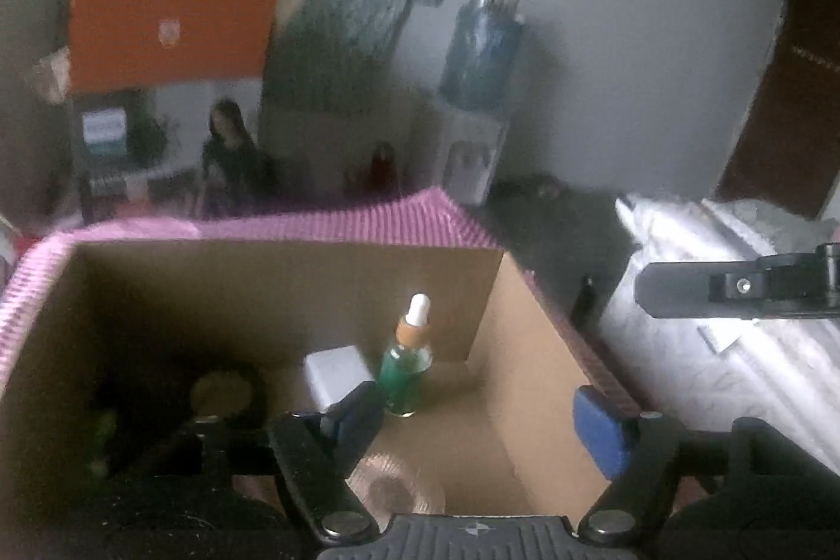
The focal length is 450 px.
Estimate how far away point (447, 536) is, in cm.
6.1
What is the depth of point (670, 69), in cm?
198.1
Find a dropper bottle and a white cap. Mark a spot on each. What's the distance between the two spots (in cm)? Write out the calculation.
Dropper bottle: at (405, 361), depth ≈ 28.6 cm
White cap: at (416, 317), depth ≈ 27.4 cm
Gap across the image ≈ 3.1 cm
Depth gap = 28.6 − 27.4 = 1.2 cm
Distance = √(gap across the image² + depth gap²) = √(3.1² + 1.2²) = 3.3 cm
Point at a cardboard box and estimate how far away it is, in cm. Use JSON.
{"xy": [492, 431], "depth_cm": 32.2}
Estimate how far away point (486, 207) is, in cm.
176.8
